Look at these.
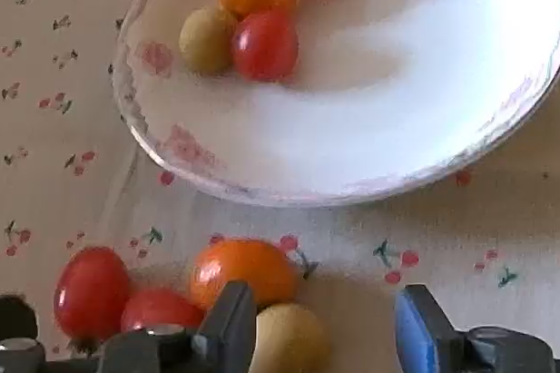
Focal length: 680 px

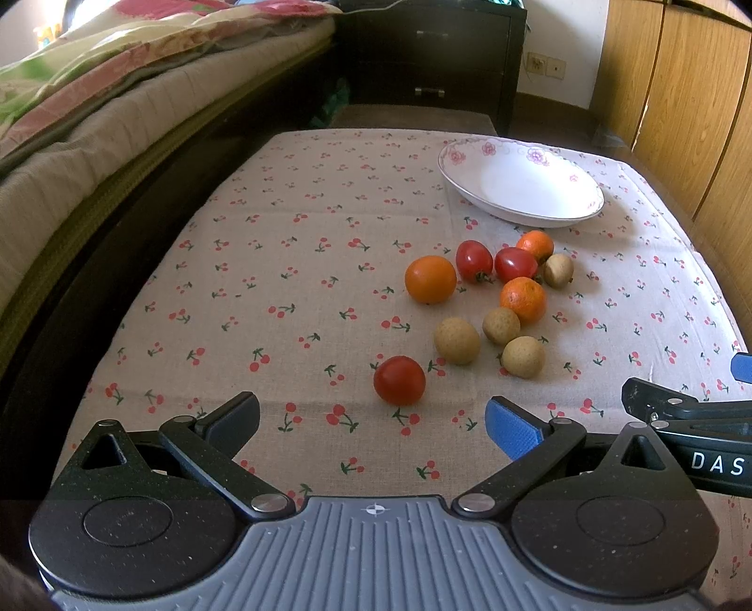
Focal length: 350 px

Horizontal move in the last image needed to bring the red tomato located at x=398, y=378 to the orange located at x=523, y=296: right.
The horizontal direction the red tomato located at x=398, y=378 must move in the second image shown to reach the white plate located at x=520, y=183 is right.
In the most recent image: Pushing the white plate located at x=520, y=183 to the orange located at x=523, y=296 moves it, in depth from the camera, closer
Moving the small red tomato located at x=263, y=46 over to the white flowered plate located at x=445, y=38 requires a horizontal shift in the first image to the right.
